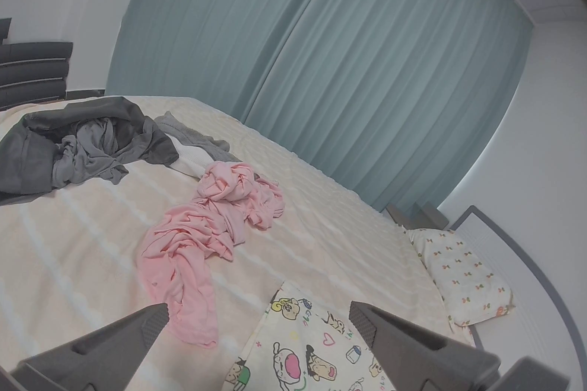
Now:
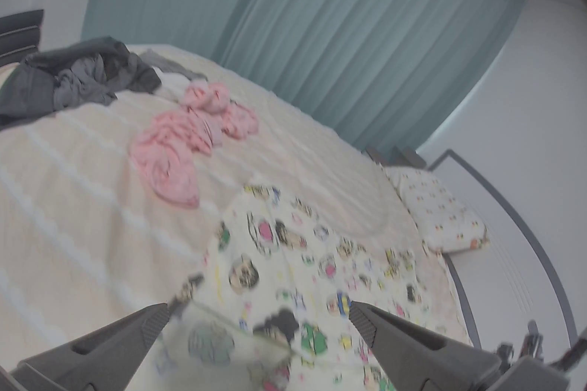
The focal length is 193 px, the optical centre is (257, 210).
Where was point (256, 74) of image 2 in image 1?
[276, 130]
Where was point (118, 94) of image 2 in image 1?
[130, 166]
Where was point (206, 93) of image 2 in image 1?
[230, 183]
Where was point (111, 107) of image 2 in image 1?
[120, 186]
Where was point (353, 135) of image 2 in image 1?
[374, 194]
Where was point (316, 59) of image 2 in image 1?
[337, 117]
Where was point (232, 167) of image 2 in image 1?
[256, 275]
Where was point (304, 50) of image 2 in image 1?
[326, 108]
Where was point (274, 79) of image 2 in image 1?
[295, 136]
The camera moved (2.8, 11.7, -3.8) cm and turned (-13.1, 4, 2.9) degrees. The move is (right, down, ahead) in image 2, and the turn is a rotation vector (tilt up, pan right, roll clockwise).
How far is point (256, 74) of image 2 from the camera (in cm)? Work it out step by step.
Same point in image 1: (276, 130)
Lens distortion: too large to triangulate
Depth by eye ~ 120.6 cm
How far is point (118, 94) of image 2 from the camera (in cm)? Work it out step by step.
Same point in image 1: (130, 166)
Lens distortion: too large to triangulate
Depth by eye ~ 35.6 cm
